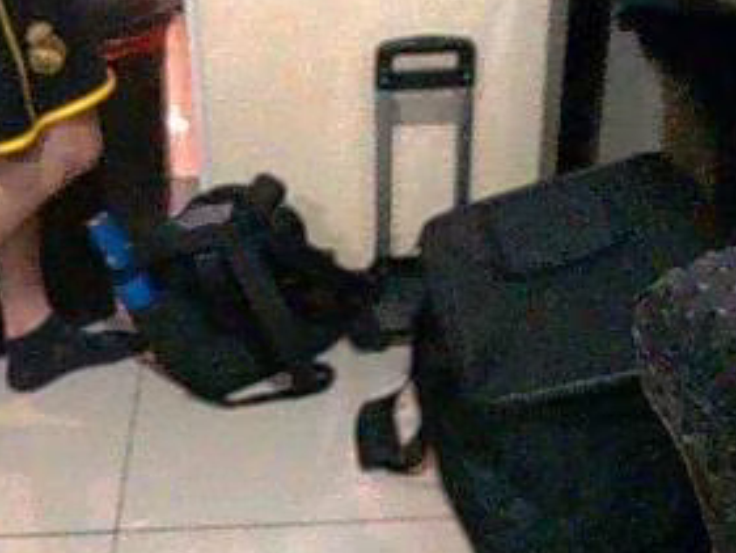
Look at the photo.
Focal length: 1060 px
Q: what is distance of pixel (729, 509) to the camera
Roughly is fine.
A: Around 0.1 m
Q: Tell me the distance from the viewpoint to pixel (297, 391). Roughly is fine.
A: Around 1.4 m
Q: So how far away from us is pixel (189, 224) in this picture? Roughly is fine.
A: Around 1.4 m
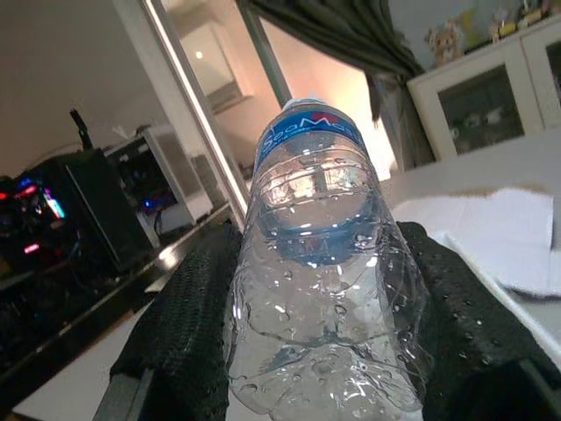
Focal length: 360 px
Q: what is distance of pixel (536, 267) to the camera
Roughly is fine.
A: Around 0.3 m
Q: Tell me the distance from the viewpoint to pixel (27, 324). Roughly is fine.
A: Around 0.8 m
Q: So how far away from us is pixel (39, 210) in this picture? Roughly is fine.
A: Around 1.0 m
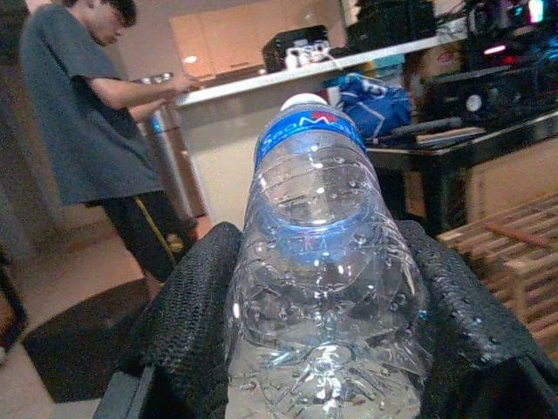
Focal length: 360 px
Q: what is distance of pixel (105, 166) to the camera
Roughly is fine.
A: Around 1.0 m
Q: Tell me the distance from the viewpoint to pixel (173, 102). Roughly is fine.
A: Around 1.2 m
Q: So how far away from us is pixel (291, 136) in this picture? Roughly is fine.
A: Around 0.1 m
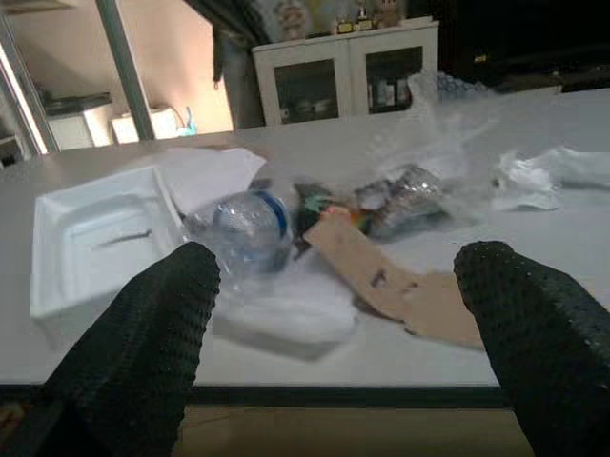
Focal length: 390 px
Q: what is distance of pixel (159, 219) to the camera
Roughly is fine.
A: Around 0.3 m
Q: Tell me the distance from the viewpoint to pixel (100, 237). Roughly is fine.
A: Around 0.3 m
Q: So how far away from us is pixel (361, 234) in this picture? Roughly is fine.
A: Around 0.3 m
